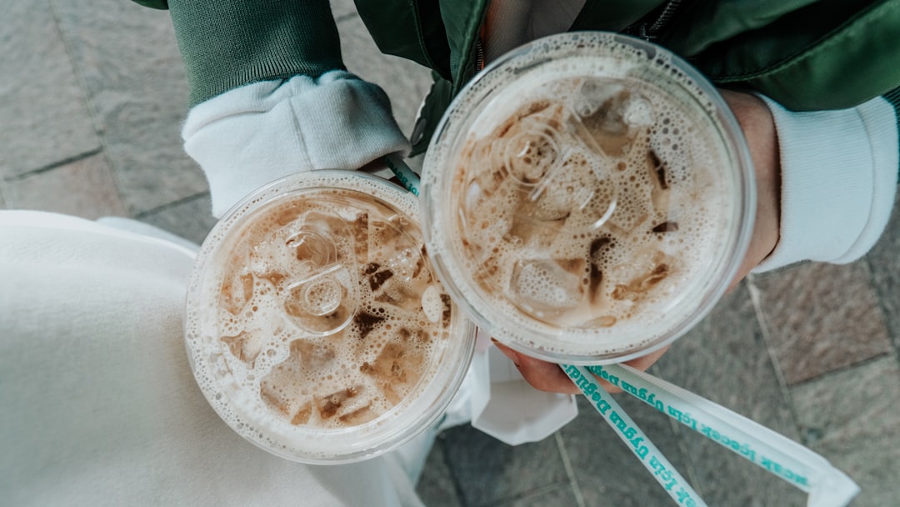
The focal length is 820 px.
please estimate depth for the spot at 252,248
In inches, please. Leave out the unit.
10.7
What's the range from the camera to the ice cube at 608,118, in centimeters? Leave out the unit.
24.6
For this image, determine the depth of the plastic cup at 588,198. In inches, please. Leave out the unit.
9.7
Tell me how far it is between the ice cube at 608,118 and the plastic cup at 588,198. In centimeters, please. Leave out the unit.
2.5
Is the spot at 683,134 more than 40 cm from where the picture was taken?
No.
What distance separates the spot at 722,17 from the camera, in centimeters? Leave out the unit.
24.8
